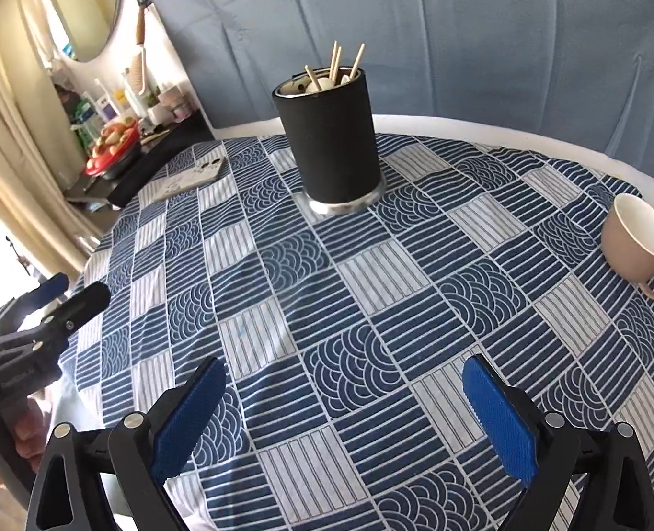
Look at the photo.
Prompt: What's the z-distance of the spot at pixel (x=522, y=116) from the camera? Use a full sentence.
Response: The spot at pixel (x=522, y=116) sits 14.5 inches from the camera.

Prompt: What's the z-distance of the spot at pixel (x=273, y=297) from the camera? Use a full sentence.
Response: The spot at pixel (x=273, y=297) sits 12.4 inches from the camera.

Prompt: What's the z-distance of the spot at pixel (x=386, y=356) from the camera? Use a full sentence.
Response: The spot at pixel (x=386, y=356) sits 9.7 inches from the camera.

